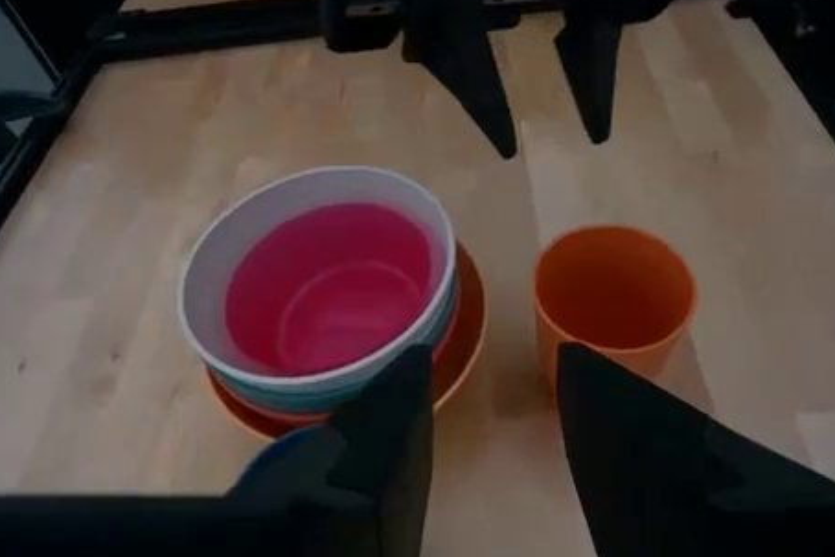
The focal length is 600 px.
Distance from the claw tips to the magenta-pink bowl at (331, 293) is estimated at 28 cm.
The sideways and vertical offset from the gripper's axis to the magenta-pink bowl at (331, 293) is 8 cm left and 9 cm down.
